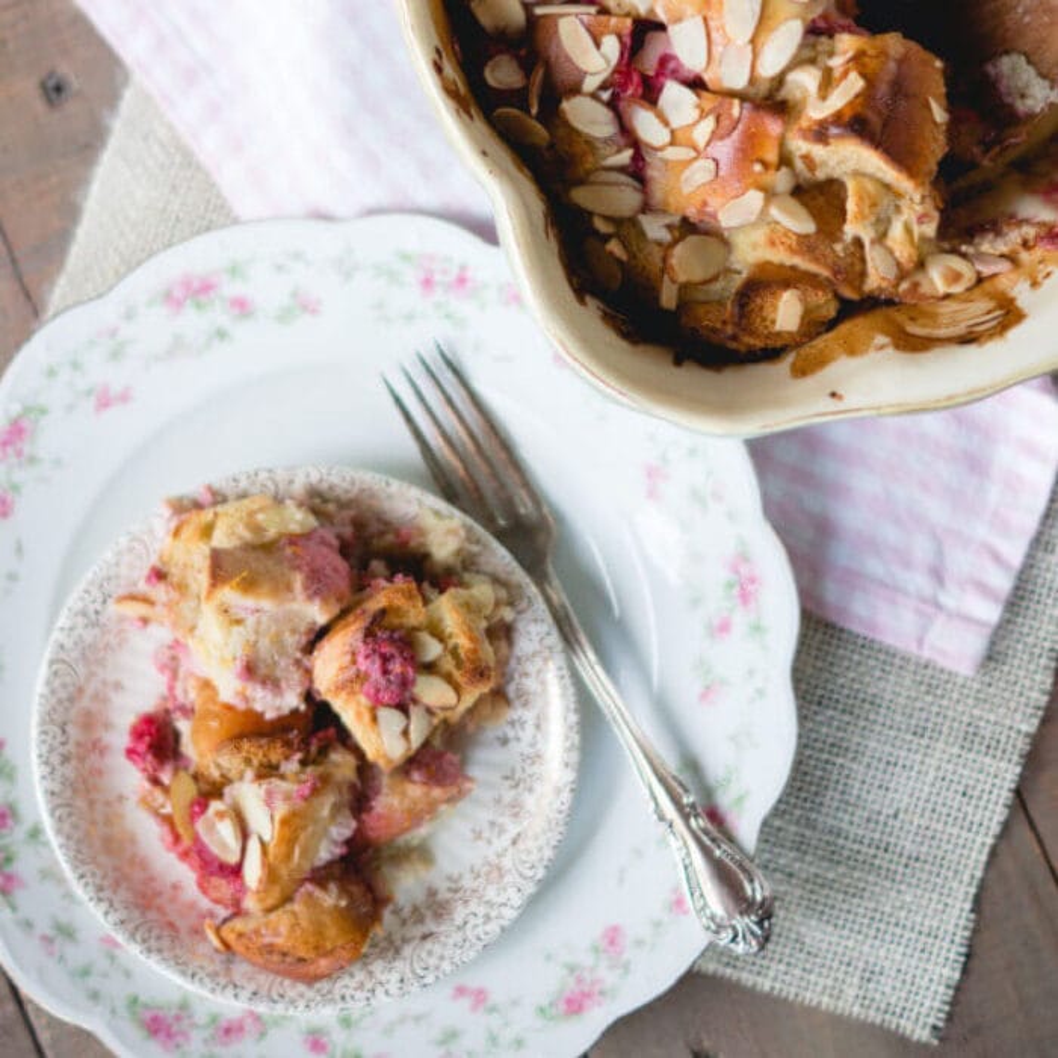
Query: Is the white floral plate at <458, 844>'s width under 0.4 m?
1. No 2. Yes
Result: 2
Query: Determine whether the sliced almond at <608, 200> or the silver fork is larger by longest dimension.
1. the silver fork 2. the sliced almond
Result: 1
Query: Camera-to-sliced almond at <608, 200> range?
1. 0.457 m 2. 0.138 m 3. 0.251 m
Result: 1
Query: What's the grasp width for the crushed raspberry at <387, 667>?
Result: 0.014 m
